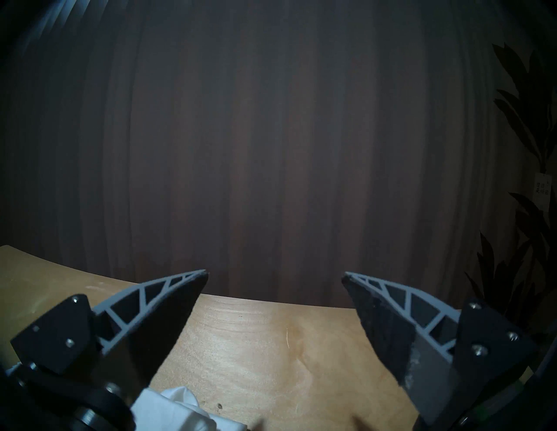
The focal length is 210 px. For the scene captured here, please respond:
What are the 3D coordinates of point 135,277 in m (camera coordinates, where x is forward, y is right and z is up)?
(0.970, -0.691, -0.315)

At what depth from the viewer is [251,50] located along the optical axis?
73.9 cm

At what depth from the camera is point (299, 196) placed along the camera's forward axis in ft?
2.669

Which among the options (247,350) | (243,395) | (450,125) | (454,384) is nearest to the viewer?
(454,384)

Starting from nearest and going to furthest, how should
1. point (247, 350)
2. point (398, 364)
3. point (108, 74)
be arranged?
1. point (398, 364)
2. point (247, 350)
3. point (108, 74)

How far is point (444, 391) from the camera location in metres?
0.043

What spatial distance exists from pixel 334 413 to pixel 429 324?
0.618 ft

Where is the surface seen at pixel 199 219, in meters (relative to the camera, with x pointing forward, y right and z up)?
(0.880, -0.319, -0.026)

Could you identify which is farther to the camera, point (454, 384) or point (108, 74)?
point (108, 74)

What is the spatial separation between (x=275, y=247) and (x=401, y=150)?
61.4 centimetres

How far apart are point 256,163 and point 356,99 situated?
44.1cm

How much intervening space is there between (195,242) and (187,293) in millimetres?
875

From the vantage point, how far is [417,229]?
2.581ft

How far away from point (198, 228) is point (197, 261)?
15.6 centimetres

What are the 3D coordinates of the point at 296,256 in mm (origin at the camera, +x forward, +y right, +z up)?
(861, 85, -174)

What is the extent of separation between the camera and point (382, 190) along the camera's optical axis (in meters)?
0.775

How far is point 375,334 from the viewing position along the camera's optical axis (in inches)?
3.15

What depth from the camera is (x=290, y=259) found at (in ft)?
2.842

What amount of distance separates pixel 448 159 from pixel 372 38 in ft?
1.799

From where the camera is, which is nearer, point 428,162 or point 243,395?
point 243,395

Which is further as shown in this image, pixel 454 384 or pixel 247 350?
pixel 247 350

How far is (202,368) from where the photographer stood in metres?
0.215

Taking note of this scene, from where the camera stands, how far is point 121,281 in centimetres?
37.4
